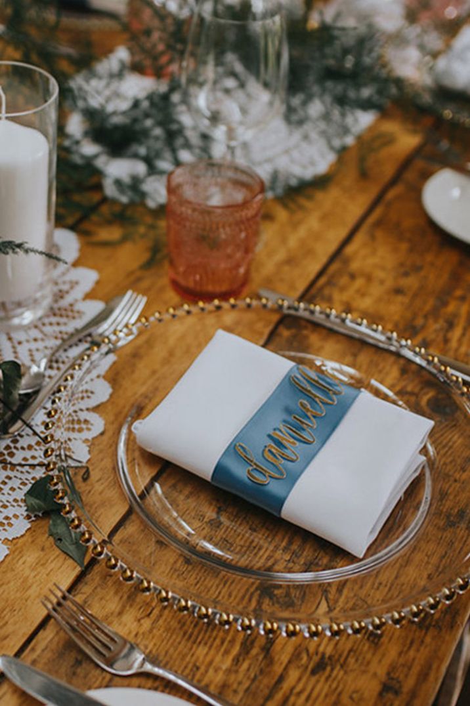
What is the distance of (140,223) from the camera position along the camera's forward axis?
3.29ft

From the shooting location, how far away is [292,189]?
1.10 meters

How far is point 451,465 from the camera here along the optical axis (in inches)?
26.1

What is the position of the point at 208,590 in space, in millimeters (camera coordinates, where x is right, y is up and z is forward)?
(-19, -168, 561)

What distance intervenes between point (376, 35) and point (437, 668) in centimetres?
106

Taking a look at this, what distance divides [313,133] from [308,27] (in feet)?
0.58

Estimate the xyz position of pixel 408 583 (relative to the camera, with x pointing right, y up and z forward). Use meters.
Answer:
(0.12, -0.16, 0.56)

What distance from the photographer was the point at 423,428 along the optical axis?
2.14 ft

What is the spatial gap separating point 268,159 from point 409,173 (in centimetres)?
21

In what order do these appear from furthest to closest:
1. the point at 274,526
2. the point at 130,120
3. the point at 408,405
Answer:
the point at 130,120, the point at 408,405, the point at 274,526

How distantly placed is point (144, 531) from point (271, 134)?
77 cm

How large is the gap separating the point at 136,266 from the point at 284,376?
1.05ft

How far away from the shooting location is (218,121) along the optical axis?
39.2 inches

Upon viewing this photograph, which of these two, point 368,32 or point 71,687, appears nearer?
point 71,687

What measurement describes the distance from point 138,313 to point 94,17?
2.76 ft

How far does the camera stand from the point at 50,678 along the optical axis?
0.50 metres

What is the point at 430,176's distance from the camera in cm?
116

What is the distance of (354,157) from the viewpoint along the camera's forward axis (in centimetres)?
119

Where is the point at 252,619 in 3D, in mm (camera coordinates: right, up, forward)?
(12, -181, 538)

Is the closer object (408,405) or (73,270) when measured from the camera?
(408,405)

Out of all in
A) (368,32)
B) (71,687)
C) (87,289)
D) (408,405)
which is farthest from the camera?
(368,32)

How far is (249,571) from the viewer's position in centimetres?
57

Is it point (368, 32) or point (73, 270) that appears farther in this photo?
point (368, 32)
